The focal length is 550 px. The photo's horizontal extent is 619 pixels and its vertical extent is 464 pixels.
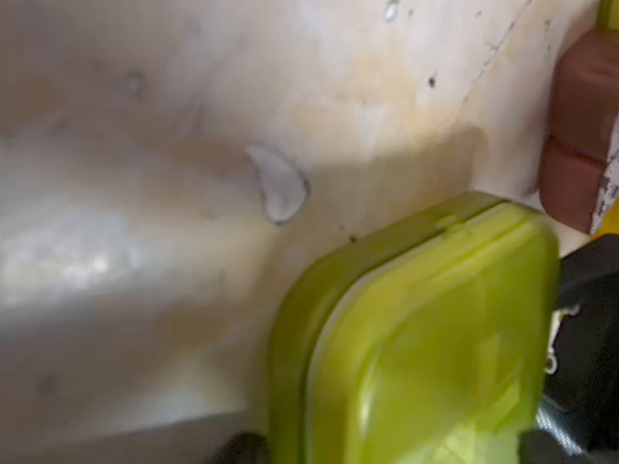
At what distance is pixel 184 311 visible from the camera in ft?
0.26

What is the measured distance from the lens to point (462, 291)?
10.1 centimetres

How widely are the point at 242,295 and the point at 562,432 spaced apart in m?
0.14

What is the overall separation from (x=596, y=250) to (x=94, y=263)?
0.514ft

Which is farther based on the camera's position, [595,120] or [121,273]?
[595,120]

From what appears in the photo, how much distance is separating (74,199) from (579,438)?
0.581 ft

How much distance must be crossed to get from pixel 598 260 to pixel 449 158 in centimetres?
7.5

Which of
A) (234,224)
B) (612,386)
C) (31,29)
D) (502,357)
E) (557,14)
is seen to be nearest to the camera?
(31,29)

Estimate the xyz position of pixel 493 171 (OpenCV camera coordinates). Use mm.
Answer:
(52, -16, 147)

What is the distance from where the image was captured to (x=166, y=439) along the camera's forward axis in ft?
0.29

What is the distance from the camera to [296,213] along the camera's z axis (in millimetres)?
89

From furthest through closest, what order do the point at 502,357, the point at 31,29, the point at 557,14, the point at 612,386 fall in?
1. the point at 612,386
2. the point at 557,14
3. the point at 502,357
4. the point at 31,29

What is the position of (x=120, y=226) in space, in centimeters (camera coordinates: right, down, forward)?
(-2.1, -0.1, 6.6)

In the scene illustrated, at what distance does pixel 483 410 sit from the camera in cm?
12.0

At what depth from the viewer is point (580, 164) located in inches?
6.30

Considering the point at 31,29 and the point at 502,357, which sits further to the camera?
the point at 502,357

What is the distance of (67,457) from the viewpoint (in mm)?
75

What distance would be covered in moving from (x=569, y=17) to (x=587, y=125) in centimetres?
3.1

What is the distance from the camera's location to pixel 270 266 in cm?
8.9

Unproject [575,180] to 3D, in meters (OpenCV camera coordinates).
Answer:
(0.085, -0.015, 0.164)

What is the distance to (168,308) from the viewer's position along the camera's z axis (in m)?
0.08

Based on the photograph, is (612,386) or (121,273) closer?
(121,273)

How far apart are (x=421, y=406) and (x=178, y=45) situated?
0.07m
